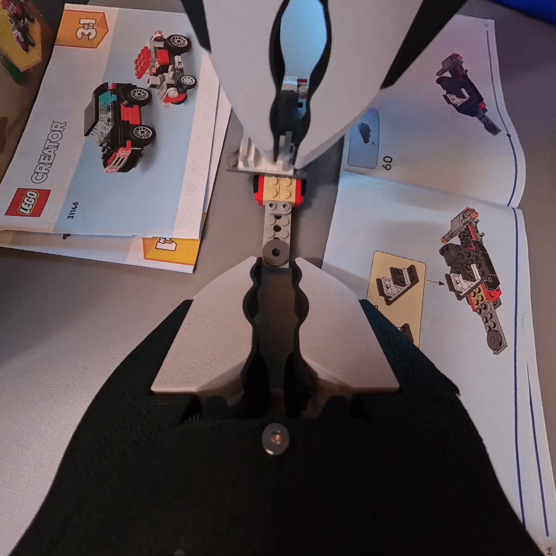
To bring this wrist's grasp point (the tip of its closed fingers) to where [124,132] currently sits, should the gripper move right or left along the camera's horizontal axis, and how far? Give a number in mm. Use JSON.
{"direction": "left", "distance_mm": 106}

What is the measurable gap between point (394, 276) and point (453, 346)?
0.169 feet

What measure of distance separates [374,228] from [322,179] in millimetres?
49

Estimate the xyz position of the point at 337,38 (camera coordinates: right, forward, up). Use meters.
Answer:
(0.019, 0.075, 0.077)

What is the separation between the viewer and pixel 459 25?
0.206 meters

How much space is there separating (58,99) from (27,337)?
0.545ft

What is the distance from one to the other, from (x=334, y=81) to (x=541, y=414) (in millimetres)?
199

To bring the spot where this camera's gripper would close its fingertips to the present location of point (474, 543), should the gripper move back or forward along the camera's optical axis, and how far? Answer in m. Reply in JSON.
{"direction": "back", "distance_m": 0.107}

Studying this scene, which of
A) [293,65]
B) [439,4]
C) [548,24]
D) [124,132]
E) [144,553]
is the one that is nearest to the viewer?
[144,553]

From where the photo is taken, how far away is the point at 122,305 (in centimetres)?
13.5

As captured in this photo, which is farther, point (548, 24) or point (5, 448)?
point (548, 24)

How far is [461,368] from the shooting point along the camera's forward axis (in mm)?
134

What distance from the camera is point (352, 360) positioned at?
70mm

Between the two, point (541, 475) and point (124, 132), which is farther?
point (124, 132)

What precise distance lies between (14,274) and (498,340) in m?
0.288

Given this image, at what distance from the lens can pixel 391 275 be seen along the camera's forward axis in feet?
0.478

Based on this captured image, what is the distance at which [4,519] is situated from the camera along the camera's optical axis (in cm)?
10.8

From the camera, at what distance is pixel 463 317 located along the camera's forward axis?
5.56 inches

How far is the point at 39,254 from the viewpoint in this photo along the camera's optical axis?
0.140 m

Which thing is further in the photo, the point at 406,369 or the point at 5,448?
the point at 5,448

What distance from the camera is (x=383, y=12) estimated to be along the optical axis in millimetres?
68

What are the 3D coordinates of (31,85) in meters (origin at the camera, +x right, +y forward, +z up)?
(-0.171, 0.162, 0.134)

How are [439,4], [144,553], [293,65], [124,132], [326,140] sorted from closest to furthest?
[144,553] → [439,4] → [326,140] → [124,132] → [293,65]

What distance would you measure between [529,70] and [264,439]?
1.091 feet

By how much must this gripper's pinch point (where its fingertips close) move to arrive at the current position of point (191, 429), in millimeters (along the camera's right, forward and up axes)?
(-18, -93, -43)

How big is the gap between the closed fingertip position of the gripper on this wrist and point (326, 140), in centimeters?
6.9

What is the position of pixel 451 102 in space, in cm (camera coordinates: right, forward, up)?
(13.6, 18.3, 13.7)
